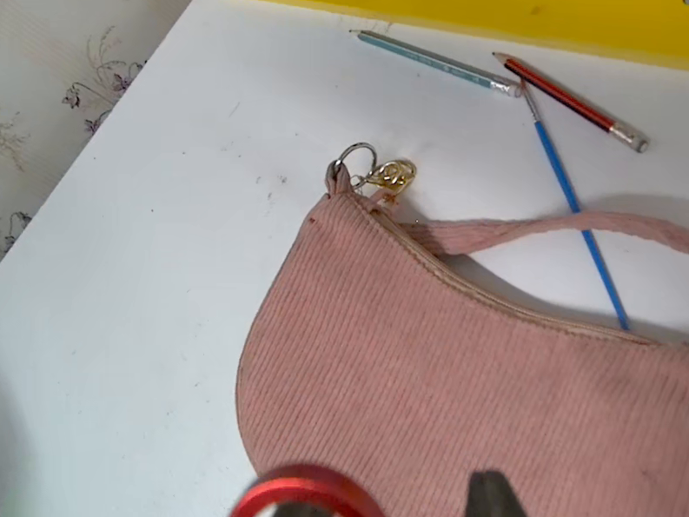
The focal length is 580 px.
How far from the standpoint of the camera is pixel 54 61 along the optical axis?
63.2 cm

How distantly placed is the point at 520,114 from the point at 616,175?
72 millimetres

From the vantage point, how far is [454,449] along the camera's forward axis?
275 mm

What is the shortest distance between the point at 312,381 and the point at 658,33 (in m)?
0.257

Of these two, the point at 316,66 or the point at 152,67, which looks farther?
the point at 152,67

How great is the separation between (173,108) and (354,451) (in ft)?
1.263

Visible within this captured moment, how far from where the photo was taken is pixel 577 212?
0.297 m

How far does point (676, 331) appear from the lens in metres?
0.256

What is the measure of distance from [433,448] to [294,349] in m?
0.092

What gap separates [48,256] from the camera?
0.588m

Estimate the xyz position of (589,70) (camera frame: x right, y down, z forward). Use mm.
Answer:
(145, -103, 323)

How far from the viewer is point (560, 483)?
0.231 metres

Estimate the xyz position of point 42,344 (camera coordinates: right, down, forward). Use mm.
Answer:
(-256, 63, 536)

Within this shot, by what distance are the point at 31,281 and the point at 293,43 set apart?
329 millimetres

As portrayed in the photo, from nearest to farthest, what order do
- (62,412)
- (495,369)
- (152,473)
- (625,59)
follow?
(495,369) → (625,59) → (152,473) → (62,412)

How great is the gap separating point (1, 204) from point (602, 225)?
2.079 ft

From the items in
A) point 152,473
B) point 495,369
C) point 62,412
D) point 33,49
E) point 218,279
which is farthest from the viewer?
point 33,49

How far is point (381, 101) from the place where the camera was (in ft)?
1.340

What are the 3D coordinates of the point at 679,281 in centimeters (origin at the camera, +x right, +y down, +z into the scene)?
(15.4, 0.9, 26.2)

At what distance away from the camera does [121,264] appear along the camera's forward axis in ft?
1.689

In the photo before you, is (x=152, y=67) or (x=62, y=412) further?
(x=152, y=67)

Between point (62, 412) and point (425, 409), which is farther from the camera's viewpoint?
point (62, 412)

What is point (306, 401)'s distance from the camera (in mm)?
323
